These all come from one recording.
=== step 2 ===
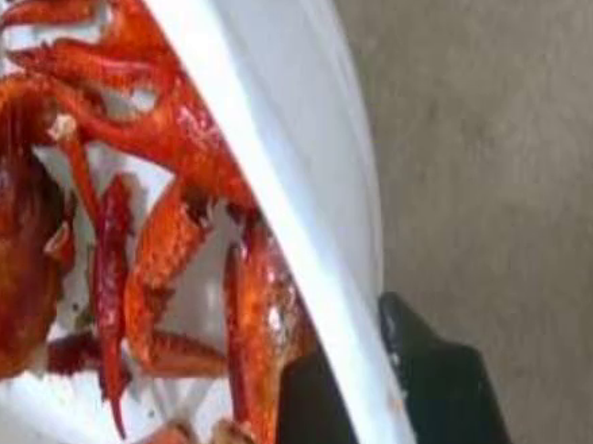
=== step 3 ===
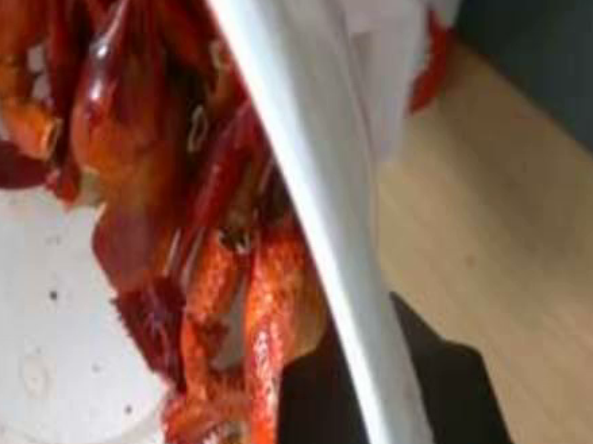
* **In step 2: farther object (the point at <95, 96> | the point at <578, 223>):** The point at <578, 223>
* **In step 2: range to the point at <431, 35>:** 76.6 cm
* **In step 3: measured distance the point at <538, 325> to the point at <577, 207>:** 9.6 cm
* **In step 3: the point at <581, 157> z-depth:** 44.9 cm
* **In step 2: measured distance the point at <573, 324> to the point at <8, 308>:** 72.1 cm
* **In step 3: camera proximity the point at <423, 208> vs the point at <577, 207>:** The point at <577, 207>
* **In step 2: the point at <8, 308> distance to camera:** 18.8 cm
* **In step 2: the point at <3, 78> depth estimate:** 17.9 cm
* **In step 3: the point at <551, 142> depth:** 46.9 cm
